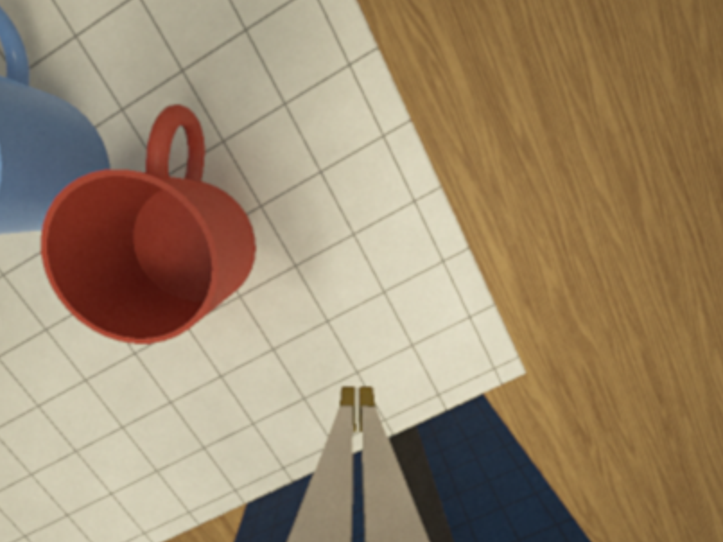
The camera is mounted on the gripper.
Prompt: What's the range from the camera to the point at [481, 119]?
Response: I'd say 112.1 centimeters.

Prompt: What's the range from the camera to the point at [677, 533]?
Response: I'd say 143.1 centimeters.

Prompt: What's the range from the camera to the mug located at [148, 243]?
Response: I'd say 24.2 centimeters.

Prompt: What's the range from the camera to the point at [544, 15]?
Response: I'd say 108.1 centimeters.

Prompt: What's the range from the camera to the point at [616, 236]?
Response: I'd say 120.3 centimeters.

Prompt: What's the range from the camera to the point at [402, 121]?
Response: I'd say 24.0 centimeters.

